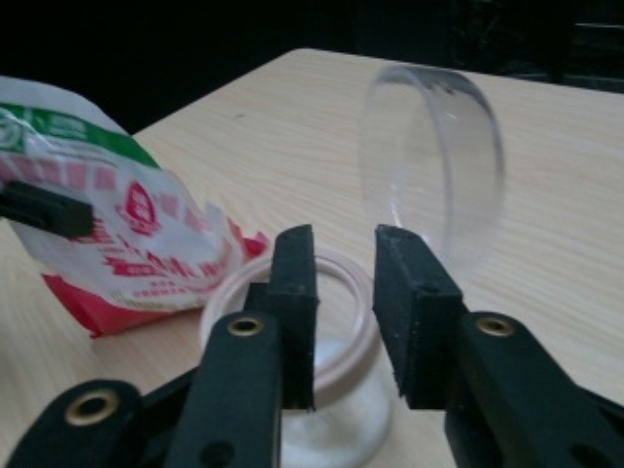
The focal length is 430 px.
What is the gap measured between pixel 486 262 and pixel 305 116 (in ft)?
1.013

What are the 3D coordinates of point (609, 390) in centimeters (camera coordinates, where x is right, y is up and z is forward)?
(15.7, -8.3, 22.3)

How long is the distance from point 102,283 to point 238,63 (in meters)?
1.125

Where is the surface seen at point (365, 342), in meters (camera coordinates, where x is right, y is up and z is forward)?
(0.021, -0.043, 0.170)

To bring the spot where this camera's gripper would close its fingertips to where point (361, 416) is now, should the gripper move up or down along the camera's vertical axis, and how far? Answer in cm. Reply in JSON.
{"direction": "down", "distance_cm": 9.1}

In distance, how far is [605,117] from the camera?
40.8 centimetres

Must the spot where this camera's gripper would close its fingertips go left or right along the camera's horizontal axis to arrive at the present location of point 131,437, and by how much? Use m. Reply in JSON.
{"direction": "left", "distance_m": 0.031}

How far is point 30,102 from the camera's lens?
0.185 meters

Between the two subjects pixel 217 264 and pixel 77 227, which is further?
pixel 217 264

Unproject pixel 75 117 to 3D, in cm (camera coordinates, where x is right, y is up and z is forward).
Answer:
(-10.7, 5.2, 18.9)

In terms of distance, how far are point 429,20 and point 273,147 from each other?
1302mm

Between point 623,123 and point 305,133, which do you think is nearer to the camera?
point 623,123

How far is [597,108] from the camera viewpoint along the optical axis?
42.3 cm

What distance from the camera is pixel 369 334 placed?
17.1 centimetres

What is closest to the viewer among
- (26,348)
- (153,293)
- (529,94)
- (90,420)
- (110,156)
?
(90,420)

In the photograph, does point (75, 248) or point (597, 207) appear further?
point (597, 207)

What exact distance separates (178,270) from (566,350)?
0.739 feet

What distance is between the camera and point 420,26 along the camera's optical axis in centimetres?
151.9

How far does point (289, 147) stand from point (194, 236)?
0.272m

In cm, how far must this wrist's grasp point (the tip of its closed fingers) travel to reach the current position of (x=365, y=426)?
14.8

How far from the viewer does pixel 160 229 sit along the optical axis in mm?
219

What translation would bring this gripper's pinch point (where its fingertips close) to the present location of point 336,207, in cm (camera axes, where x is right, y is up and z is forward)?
(1.4, 3.0, 26.7)

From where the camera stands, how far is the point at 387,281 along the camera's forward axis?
0.092 meters

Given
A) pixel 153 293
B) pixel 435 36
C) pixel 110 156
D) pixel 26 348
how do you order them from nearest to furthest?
pixel 110 156, pixel 153 293, pixel 26 348, pixel 435 36

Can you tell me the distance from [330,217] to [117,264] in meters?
0.189

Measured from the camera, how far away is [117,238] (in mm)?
219

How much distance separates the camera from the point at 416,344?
0.075 metres
